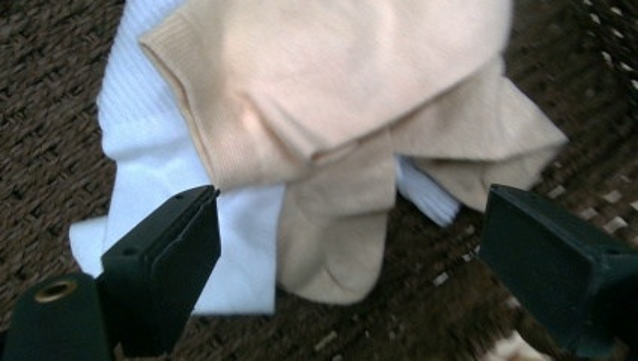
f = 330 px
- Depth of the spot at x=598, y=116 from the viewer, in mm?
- 186mm
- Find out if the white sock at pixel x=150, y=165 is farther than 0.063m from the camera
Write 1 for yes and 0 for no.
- 1
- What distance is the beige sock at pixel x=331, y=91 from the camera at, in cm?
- 13cm
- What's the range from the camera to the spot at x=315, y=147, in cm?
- 13cm
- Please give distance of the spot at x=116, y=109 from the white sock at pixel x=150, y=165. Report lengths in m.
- 0.03m
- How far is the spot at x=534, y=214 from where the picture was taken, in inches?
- 3in
